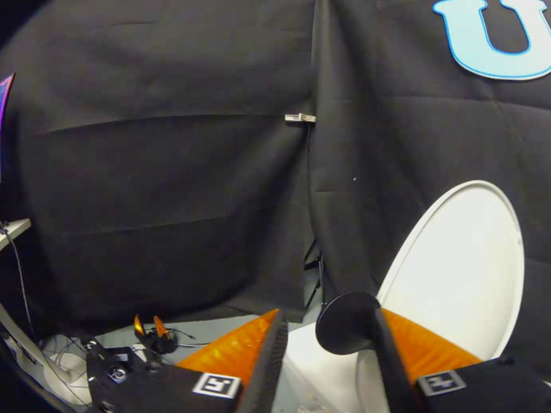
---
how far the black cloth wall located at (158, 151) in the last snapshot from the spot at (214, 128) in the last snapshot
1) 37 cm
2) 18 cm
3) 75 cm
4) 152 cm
2
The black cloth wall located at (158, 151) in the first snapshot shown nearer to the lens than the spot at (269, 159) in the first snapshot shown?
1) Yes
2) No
1
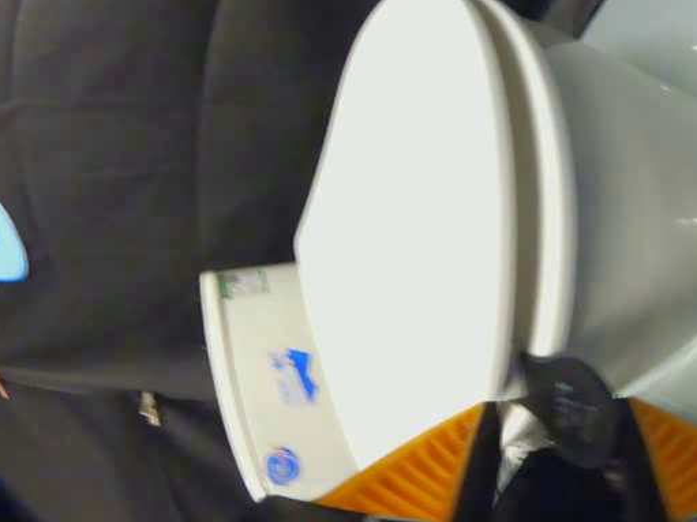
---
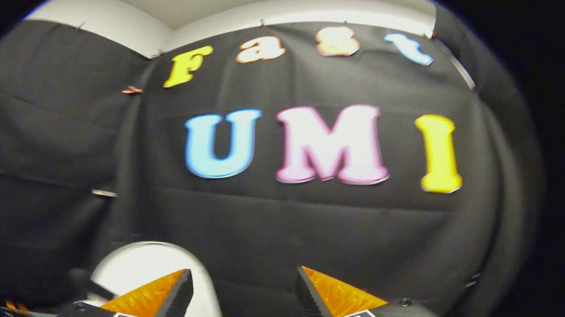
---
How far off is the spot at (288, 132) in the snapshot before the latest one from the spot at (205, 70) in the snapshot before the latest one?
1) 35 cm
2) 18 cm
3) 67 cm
2
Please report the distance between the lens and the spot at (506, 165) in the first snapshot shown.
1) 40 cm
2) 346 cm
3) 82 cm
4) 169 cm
1
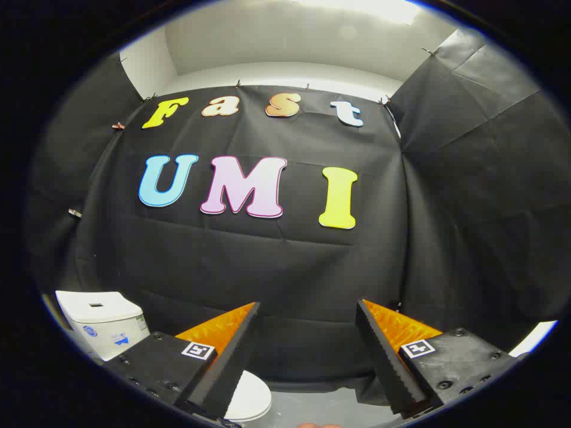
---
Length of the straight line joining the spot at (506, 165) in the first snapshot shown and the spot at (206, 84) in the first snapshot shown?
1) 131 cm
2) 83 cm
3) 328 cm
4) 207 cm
2
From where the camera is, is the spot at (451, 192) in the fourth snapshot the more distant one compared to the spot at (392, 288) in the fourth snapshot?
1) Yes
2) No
2
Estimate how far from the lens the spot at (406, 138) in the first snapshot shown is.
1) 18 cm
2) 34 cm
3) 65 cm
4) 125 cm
3
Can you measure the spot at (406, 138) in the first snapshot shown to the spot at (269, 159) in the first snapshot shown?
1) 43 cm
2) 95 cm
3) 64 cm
1
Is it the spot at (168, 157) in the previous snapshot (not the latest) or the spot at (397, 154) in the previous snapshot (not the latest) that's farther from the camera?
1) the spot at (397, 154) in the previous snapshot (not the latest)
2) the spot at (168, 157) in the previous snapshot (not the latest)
2
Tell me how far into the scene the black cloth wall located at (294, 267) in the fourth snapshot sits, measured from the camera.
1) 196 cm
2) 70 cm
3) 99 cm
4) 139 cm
2
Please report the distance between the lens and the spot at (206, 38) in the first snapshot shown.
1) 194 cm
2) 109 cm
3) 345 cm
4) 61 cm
4
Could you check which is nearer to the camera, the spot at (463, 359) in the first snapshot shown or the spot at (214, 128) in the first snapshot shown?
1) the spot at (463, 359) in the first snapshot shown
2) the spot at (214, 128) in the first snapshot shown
1
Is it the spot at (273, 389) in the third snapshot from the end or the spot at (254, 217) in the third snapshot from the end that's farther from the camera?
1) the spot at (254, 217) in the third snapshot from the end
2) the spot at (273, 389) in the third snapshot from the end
1
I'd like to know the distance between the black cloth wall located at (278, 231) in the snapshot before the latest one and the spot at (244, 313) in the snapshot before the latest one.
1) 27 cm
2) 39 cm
2
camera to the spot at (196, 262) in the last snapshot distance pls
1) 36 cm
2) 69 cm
2
